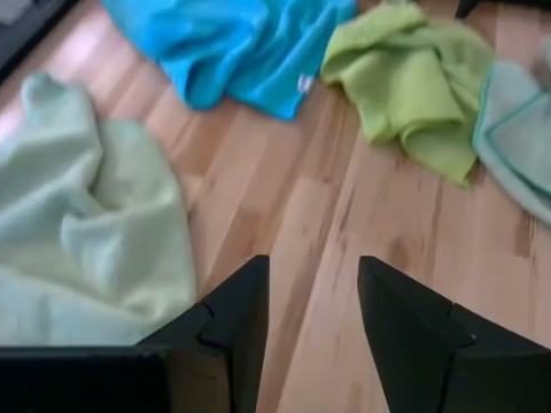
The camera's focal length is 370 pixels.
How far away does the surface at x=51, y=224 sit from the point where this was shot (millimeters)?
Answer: It's 332 mm away.
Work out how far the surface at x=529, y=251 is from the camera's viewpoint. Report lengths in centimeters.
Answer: 32.1 cm from the camera.
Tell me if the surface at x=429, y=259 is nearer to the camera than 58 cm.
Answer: yes
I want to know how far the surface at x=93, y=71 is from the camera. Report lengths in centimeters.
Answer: Roughly 44.2 cm.
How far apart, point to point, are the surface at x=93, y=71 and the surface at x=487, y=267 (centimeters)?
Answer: They're about 46.8 cm apart.
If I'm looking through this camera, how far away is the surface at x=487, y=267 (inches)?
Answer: That's 12.4 in.
